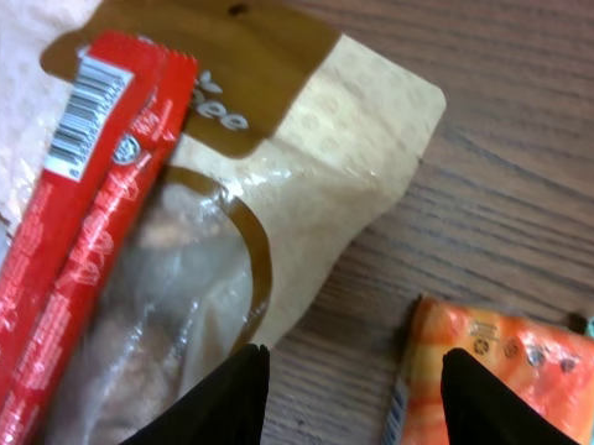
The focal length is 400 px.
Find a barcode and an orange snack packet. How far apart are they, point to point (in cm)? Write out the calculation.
Barcode: at (102, 79), depth ≈ 10.7 cm
Orange snack packet: at (547, 360), depth ≈ 11.0 cm
Gap in the image plane ≈ 14.3 cm
Depth gap = 11.0 − 10.7 = 0.3 cm
Straight-line distance = √(gap in the image plane² + depth gap²) = √(14.3² + 0.3²) = 14.3 cm
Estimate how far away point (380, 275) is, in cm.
13.8
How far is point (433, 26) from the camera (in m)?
0.146
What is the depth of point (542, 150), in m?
0.143
